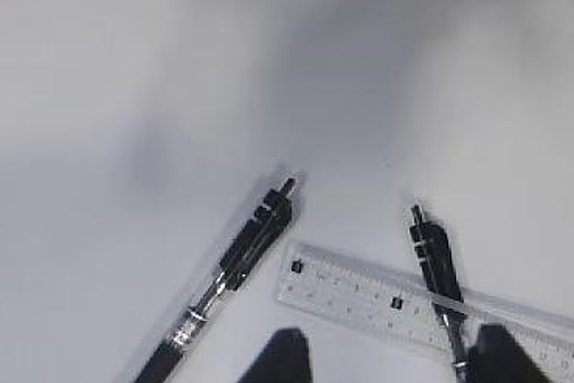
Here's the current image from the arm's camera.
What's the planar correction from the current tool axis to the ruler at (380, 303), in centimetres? 0.2 cm to the right and 12.3 cm down.
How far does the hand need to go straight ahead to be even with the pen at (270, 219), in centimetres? 21.5 cm.
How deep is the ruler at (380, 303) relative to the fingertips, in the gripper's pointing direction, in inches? 8.0 in.
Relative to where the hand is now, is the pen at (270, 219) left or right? Left.
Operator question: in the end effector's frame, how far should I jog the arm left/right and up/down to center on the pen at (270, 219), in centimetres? 4.9 cm to the left and 8.4 cm down.
